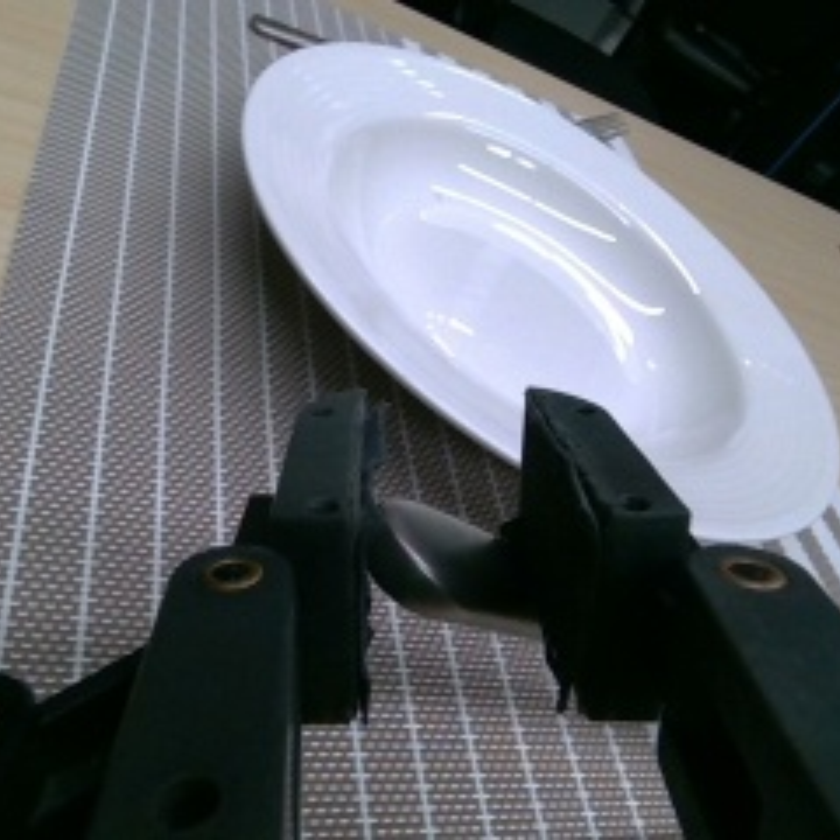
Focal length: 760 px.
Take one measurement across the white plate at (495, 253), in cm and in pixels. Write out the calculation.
Physical size ≈ 19.9 cm
Edge pixels: (260, 81), (823, 504)
Size in pixels = √((823 - 260)² + (504 - 81)²) = 704 px
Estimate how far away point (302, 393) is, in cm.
19.7
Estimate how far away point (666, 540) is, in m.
0.075
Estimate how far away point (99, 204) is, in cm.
20.8
